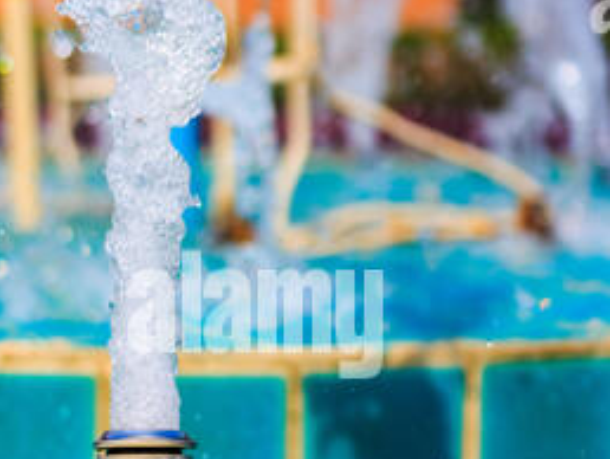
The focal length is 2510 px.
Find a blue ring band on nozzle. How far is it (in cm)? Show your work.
Position in the image: (145, 441)
Opposite edges: (95, 443), (192, 441)
Span in pixels = sqrt((192 - 95)^2 + (443 - 441)^2) = 97 px
Actual span ≈ 4.7 cm
Distance = focal length * actual span / span in pixels = 2510 * 4.7 / 97 = 121.6 cm
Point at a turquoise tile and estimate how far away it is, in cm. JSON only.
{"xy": [10, 457], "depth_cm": 136.2}
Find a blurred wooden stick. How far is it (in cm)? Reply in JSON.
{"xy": [20, 100], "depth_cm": 204.4}
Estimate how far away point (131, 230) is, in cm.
124.1
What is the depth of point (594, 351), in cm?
139.8
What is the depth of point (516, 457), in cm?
138.9
